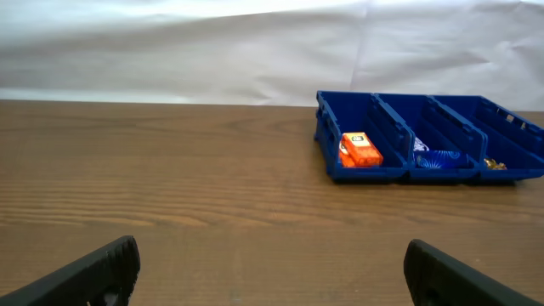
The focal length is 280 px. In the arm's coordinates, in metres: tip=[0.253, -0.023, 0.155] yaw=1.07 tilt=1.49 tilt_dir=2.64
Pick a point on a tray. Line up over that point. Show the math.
Tray: at (399, 173)
Going straight down, the gripper lands: below the image
Error right in the image ≈ 0.171 m
Error up in the image ≈ 0.248 m
Image right, in the arm's axes = (cos(yaw), sin(yaw)) = (cos(1.07), sin(1.07)) = (0.480, 0.877)
Image up, in the arm's axes = (-sin(yaw), cos(yaw)) = (-0.877, 0.480)
Move = error right × image right + error up × image up = 0.171 × (0.480, 0.877) + 0.248 × (-0.877, 0.480) = (-0.135, 0.269) m
Target = tip + move = (0.253, -0.023) + (-0.135, 0.269) = (0.118, 0.246) m
Length of the move = √((-0.135)² + 0.269²) = 0.301 m
Lined up before moving (within 0.02 m)? 0.301 ≥ 0.02, so no
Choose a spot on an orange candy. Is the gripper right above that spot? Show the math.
Orange candy: at (359, 148)
Going straight down, the gripper lands: below the image
Error right in the image ≈ 0.118 m
Error up in the image ≈ 0.276 m
Image right, in the arm's axes = (cos(yaw), sin(yaw)) = (cos(1.07), sin(1.07)) = (0.480, 0.877)
Image up, in the arm's axes = (-sin(yaw), cos(yaw)) = (-0.877, 0.480)
Move = error right × image right + error up × image up = 0.118 × (0.480, 0.877) + 0.276 × (-0.877, 0.480) = (-0.185, 0.236) m
Target = tip + move = (0.253, -0.023) + (-0.185, 0.236) = (0.068, 0.213) m
Length of the move = √((-0.185)² + 0.236²) = 0.300 m
Lined up (within 0.02 m)? 0.300 ≥ 0.02, so no
